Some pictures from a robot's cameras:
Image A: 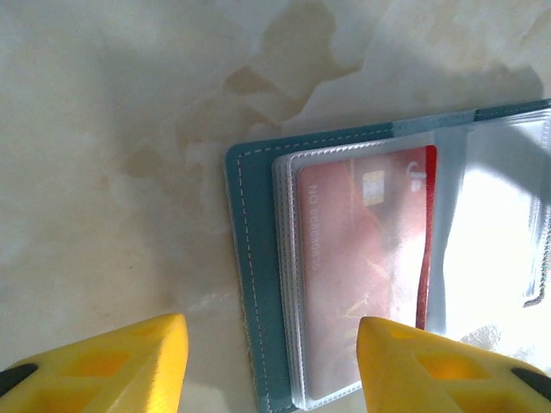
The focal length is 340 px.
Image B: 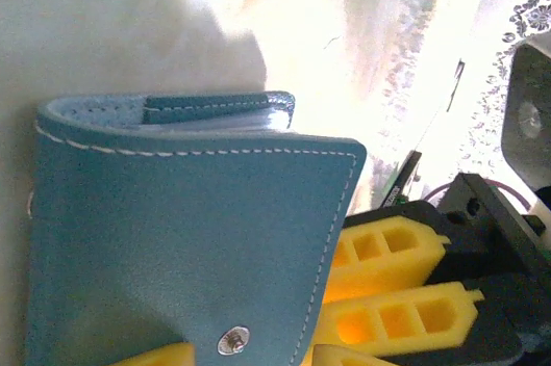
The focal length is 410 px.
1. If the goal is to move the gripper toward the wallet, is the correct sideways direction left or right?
left
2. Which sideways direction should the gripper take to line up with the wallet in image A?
right
